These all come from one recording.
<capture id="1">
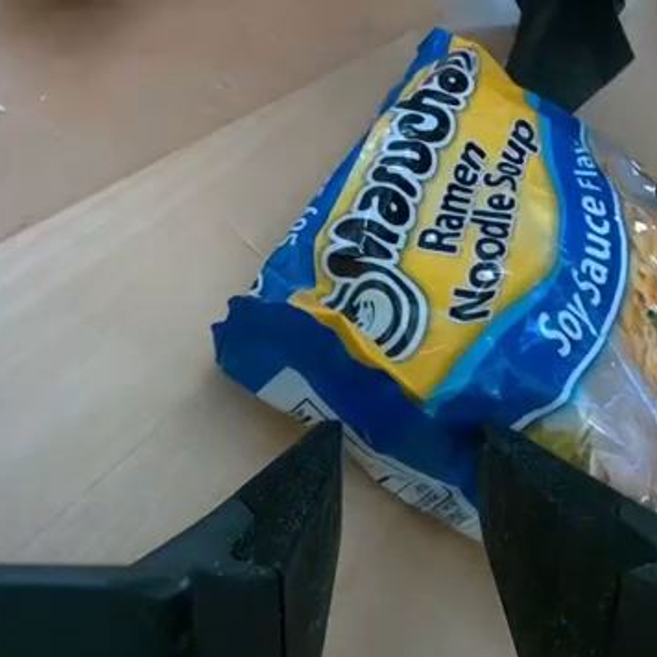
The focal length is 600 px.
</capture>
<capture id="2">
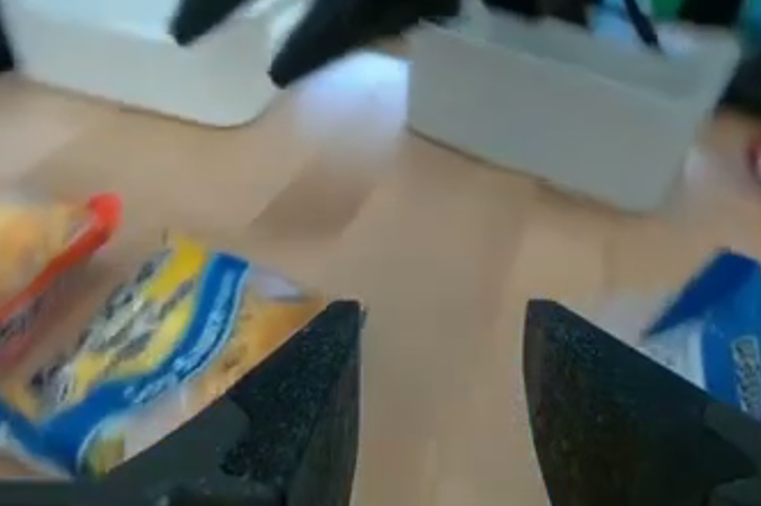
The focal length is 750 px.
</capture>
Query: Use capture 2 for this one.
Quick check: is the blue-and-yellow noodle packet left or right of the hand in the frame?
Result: Left.
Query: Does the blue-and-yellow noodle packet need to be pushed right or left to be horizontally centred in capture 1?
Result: Left.
